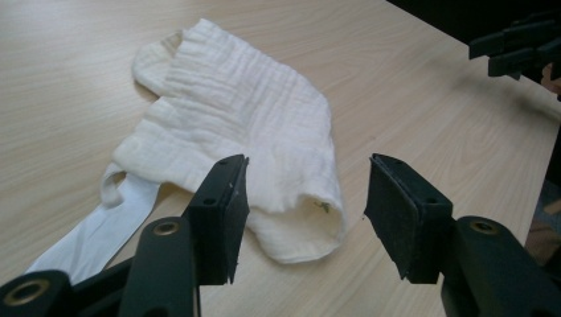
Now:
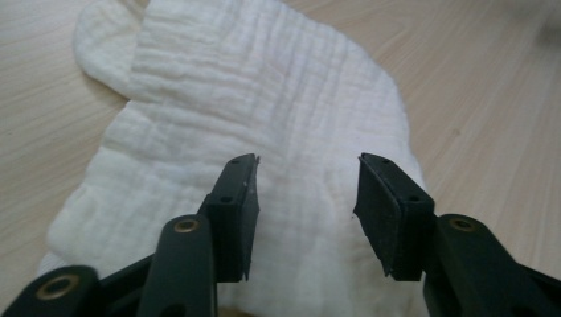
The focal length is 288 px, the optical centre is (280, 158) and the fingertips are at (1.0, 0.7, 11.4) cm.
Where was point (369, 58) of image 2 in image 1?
[311, 86]
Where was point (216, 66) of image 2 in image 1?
[213, 79]
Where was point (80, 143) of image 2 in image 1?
[129, 117]
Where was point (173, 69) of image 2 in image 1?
[189, 79]
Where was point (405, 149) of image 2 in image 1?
[325, 138]
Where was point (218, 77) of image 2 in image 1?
[214, 85]
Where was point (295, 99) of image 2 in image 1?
[259, 103]
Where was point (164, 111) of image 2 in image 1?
[181, 102]
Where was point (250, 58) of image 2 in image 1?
[233, 77]
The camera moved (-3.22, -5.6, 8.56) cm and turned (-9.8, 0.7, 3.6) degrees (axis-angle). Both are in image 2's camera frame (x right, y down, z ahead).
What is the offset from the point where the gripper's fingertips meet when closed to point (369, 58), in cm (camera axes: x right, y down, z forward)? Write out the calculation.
In image 1: (311, 86)
Lens distortion: small
Corrected for the turn = (311, 86) rotated by (9.8, -0.7, -3.6) degrees = (303, 29)
Shift in x = 303 - 369 = -66 px
Pixels from centre = 303 - 280 = 23 px
Depth = (focal length · move right - pixels from centre · move ahead) / shift = (288 · (-3.22) - 23 · 8.56) / (-66) = (-927.36 - 196.88) / (-66) = -1124.24 / (-66) = 17.0 cm
Right of the camera = (x - centre x) · depth / focal length = (369 - 280) · 17.0 / 288 = 5.3 cm
Down from the camera = (y - centre y) · depth / focal length = (58 - 158) · 17.0 / 288 = -5.9 cm
Offset = (right, down, depth) - fingertips = (5.3, -5.9, 17.0) - (1.0, 0.7, 11.4) = (4.3, -6.6, 5.6) cm
Is that point where the fingertips would close? no
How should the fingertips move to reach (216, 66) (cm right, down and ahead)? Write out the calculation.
In image 1: (213, 79)
Lens distortion: small
Corrected for the turn = (213, 79) rotated by (9.8, -0.7, -3.6) degrees = (198, 27)
Shift in y = 27 - 66 = -39 px
Pixels from centre = 27 - 158 = -131 px
Depth = (focal length · move down - pixels from centre · move ahead) / shift = (288 · (-5.6) - (-131) · 8.56) / (-39) = (-1612.8 - (-1121.36)) / (-39) = -491.44 / (-39) = 12.6 cm
Right of the camera = (x - centre x) · depth / focal length = (216 - 280) · 12.6 / 288 = -2.8 cm
Down from the camera = (y - centre y) · depth / focal length = (66 - 158) · 12.6 / 288 = -4.0 cm
Offset = (right, down, depth) - fingertips = (-2.8, -4.0, 12.6) - (1.0, 0.7, 11.4) = (-3.8, -4.7, 1.2) cm
Is that point where the fingertips would close? no
